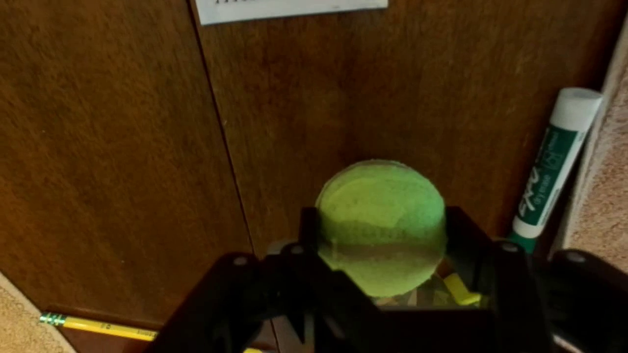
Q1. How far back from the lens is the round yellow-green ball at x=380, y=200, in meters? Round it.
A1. Close to 0.15 m.

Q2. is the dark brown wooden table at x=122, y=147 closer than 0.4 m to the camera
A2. yes

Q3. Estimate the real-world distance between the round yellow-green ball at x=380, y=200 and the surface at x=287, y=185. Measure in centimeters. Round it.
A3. Roughly 7 cm in a straight line.

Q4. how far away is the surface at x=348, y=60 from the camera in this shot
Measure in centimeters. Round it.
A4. 17 cm, roughly.

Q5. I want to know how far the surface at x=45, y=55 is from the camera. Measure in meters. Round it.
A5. The surface at x=45, y=55 sits about 0.16 m away.

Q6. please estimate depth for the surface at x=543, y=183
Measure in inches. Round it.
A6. About 8 in.

